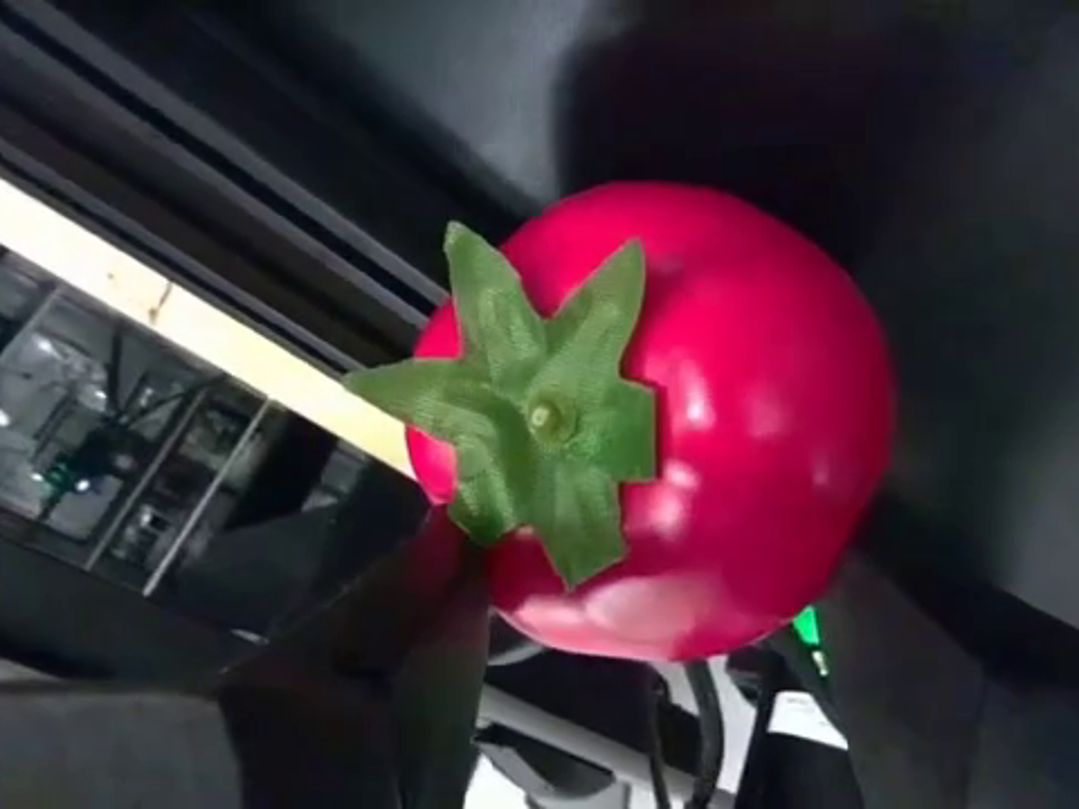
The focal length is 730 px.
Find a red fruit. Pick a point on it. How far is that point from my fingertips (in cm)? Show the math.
Where the fingertips would meet: pixel (649, 538), depth ≈ 11.0 cm
Red fruit: pixel (754, 349), depth ≈ 8.0 cm
Ahead = object depth - fingertip depth = 8.0 - 11.0 = -3.0 cm
Right of the fingertips ≈ 0.9 cm
Down from the fingertips ≈ -2.6 cm
Total distance = sqrt(ahead^2 + right^2 + down^2) = sqrt((-3.0)^2 + 0.9^2 + (-2.6)^2) = 4.1 cm
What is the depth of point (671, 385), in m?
0.081
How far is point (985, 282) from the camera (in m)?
0.100
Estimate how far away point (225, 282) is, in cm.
15.2
